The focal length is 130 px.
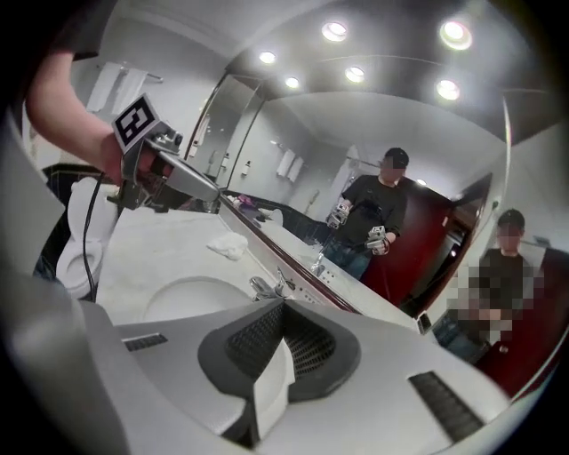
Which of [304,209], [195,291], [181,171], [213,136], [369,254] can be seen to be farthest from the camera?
[304,209]

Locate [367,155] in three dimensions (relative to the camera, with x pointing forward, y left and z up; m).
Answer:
(1.589, -1.153, 1.044)

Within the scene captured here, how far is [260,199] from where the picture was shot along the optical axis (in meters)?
1.807

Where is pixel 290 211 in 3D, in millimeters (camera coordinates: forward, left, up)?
(2216, -72, 297)

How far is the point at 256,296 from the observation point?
1.039 feet

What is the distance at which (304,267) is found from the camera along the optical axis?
0.474 meters

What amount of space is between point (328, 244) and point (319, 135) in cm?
170.9

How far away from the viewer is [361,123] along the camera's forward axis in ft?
3.623

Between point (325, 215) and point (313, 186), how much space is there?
53.3 centimetres

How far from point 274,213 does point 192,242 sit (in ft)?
4.481

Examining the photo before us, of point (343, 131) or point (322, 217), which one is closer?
point (343, 131)

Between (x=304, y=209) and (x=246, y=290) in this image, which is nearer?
(x=246, y=290)

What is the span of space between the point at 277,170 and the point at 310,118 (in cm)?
85.7

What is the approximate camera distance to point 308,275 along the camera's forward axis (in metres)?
0.456

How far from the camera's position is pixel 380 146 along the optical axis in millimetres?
1274

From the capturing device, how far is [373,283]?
4.413 ft

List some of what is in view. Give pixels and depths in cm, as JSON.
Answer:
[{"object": "faucet", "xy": [267, 285], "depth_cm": 49.0}]

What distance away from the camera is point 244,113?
1.069m
